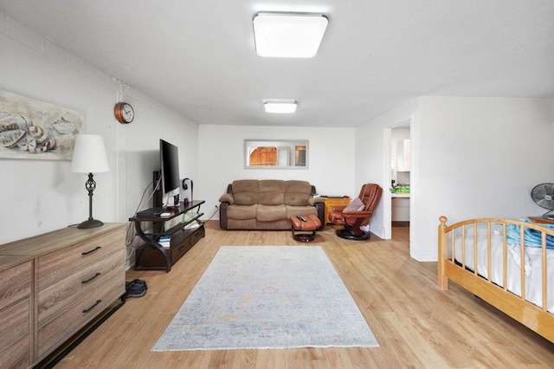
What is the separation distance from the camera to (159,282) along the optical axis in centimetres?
247

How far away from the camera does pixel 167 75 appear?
2.52 m

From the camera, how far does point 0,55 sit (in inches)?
60.4

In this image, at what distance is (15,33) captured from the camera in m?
1.61

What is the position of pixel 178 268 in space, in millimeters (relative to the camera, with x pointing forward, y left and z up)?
(2820, 1219, -1047)

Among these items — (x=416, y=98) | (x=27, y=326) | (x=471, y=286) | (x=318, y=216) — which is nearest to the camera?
(x=27, y=326)

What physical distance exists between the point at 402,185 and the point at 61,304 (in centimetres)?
547

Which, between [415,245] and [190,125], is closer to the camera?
[415,245]

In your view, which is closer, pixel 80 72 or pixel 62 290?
pixel 62 290

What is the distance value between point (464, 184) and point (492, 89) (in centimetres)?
123

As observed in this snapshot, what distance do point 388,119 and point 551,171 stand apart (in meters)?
2.29

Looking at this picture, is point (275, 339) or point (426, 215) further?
point (426, 215)

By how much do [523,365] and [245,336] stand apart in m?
1.79

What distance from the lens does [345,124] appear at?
514 centimetres

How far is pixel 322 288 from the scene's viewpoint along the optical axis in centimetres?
236

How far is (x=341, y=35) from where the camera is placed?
5.66 feet

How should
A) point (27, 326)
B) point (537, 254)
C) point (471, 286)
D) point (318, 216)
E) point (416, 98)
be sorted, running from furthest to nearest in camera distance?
point (318, 216) → point (416, 98) → point (471, 286) → point (537, 254) → point (27, 326)

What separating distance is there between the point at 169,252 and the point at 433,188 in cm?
360

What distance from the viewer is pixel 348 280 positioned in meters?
2.55

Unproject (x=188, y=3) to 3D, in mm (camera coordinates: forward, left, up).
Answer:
(1427, 557, 1132)

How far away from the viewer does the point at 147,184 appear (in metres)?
3.22

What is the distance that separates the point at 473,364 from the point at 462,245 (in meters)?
1.04

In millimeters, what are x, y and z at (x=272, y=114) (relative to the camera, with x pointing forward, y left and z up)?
(4305, 90, 1319)
